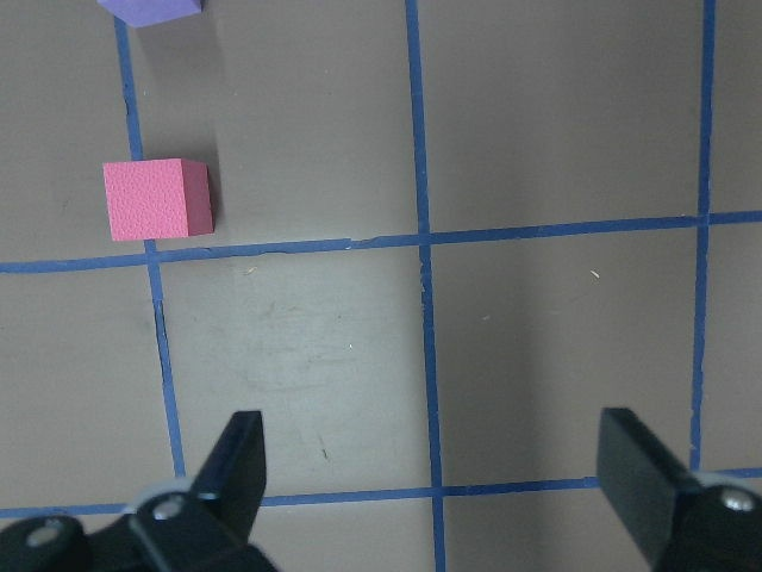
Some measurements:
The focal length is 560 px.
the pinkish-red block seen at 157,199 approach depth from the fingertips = 27.3 cm.
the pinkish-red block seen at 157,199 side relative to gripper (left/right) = Left.
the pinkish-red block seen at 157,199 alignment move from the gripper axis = Left 19.4 cm, up 4.7 cm.
